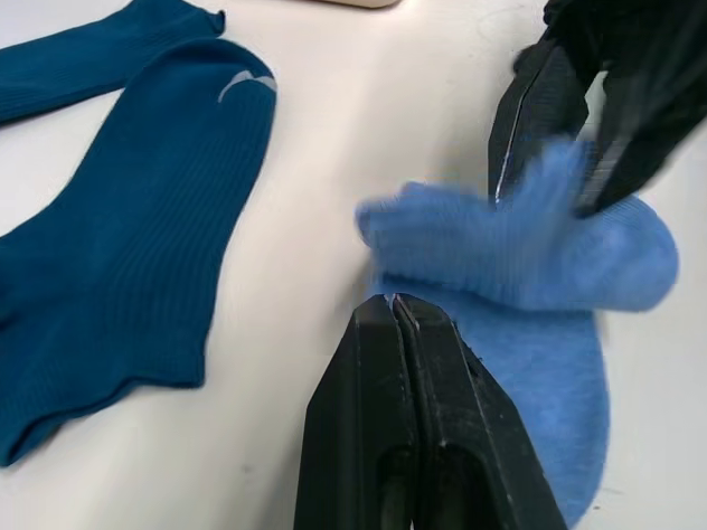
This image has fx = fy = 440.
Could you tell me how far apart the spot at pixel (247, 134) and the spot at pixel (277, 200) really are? 0.045 m.
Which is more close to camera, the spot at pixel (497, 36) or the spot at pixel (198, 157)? The spot at pixel (198, 157).
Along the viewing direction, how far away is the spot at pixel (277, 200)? 0.194 m.
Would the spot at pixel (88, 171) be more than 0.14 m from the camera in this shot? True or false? True.
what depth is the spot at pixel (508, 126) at 0.119 m.
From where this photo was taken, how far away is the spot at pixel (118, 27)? 0.277 m.
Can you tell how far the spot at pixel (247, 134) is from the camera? 0.215 m.
